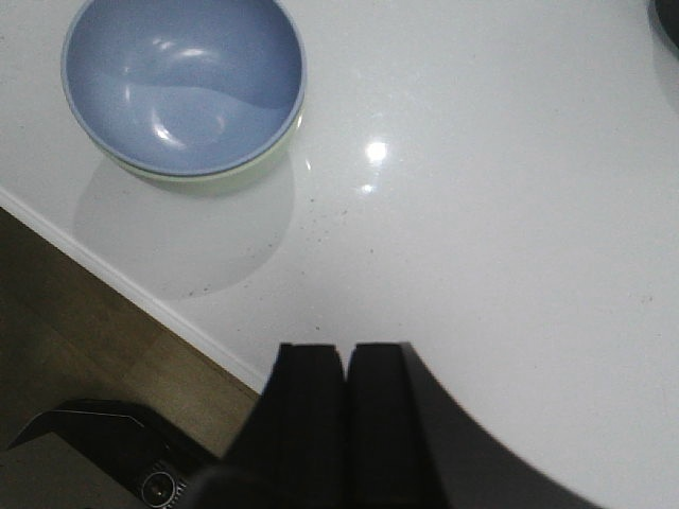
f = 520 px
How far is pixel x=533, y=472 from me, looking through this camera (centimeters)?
7.3 cm
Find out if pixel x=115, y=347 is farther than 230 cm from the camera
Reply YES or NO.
NO
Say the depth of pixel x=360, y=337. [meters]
0.318 m
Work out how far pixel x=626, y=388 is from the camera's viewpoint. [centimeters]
31.3 cm
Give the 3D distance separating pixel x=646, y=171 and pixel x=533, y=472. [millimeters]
365 mm
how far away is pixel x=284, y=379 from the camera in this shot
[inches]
3.8 in
